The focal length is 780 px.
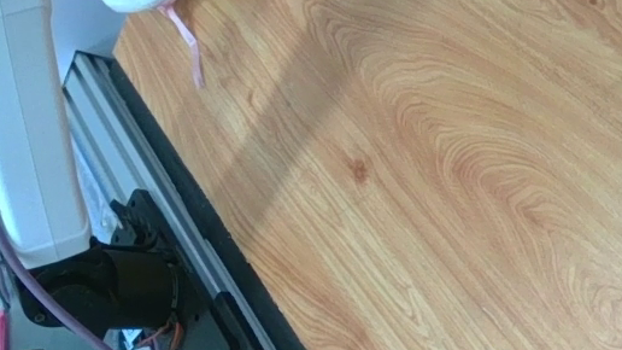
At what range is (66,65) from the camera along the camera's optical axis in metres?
0.830

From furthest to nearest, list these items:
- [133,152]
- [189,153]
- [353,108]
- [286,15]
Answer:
[133,152] > [189,153] > [286,15] > [353,108]

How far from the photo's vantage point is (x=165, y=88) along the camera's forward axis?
68.3 centimetres

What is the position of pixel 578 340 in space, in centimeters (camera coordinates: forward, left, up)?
(37.4, -12.8, -8.0)

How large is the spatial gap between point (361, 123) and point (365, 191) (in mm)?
44

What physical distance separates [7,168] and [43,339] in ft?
1.407

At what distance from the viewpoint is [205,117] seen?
632 millimetres

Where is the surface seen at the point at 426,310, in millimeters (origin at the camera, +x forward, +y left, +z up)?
(443, -65, -78)

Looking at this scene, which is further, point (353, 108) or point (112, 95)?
point (112, 95)

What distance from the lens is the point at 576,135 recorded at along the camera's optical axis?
39.0 centimetres

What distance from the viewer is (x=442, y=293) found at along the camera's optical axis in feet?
1.429

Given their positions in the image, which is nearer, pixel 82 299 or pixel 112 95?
pixel 82 299

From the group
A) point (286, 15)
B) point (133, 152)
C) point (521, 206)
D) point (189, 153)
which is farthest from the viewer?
point (133, 152)

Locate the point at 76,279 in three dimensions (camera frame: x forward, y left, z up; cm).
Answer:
(52.3, 16.2, -7.2)

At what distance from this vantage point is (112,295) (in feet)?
1.833

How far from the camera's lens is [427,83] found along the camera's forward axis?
0.466 meters

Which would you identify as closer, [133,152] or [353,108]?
[353,108]

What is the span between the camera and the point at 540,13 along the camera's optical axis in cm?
41.6

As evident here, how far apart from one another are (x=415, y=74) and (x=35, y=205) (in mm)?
243

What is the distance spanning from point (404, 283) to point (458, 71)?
0.123 metres

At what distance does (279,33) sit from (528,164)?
234mm

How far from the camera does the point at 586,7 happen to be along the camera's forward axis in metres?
0.398

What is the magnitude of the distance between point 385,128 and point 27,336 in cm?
56.3
